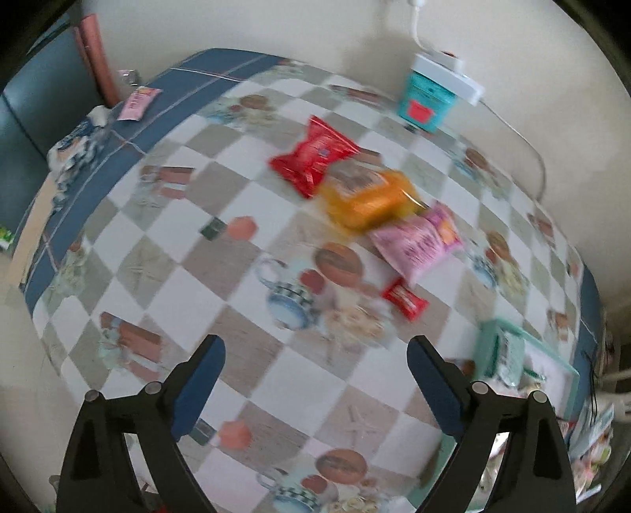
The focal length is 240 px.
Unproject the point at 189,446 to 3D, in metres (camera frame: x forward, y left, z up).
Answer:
(0.164, 0.119, -0.168)

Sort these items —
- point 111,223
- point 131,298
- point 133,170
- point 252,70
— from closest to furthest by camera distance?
point 131,298 → point 111,223 → point 133,170 → point 252,70

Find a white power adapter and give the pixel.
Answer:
[448,77]

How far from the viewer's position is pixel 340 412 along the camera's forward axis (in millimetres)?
195

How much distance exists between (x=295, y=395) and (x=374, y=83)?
0.53 m

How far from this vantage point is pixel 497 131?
0.968ft

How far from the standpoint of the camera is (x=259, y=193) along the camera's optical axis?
25.8 cm

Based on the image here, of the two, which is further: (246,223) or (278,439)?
(246,223)

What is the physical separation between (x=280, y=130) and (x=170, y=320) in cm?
27.8

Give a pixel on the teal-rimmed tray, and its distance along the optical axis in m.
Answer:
(487,346), 0.204 m

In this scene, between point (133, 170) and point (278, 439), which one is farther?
point (133, 170)

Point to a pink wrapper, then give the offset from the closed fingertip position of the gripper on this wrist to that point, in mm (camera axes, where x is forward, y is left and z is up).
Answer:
(139, 102), offset (140, 319, 342)

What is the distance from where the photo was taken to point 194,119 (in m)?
0.29

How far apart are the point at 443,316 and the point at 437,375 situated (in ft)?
0.60

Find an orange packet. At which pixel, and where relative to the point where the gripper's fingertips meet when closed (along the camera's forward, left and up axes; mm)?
(368, 198), offset (90, -52, 104)

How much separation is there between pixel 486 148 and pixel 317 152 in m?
0.37

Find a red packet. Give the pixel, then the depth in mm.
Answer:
(313,155), 232 mm

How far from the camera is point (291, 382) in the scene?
0.657 ft

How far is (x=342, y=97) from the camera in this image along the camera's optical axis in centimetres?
34.1

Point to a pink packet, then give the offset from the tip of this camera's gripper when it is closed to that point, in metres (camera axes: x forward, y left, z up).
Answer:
(418,240), offset (0.089, -0.101, 0.064)

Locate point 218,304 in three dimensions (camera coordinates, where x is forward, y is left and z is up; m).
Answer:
(0.215, 0.090, -0.032)

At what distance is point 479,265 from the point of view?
0.854ft

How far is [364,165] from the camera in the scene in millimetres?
287
